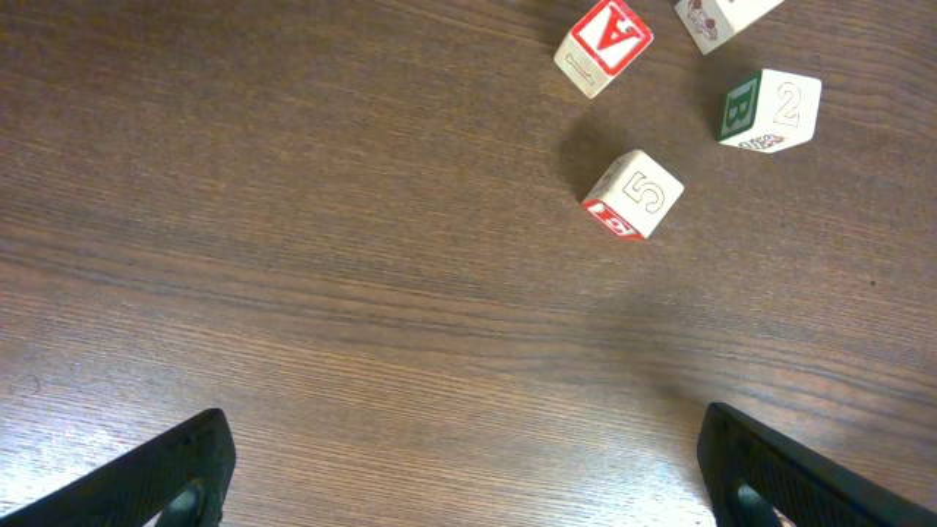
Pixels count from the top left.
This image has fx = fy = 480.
Relative to the jaws, the side-to-side position of the faintly marked block at (772, 104) is 14 centimetres right.
In the eye-in-hand camera, the up/down gap between the gripper's aim and the faintly marked block at (772, 104) is 4 centimetres up.
Counting only the direction the gripper points, the cube at (636, 192) is ahead of the jaw tips by 14 centimetres.
The arm's lateral step to align the jaws with the cube at (636, 192) is 8 centimetres right.
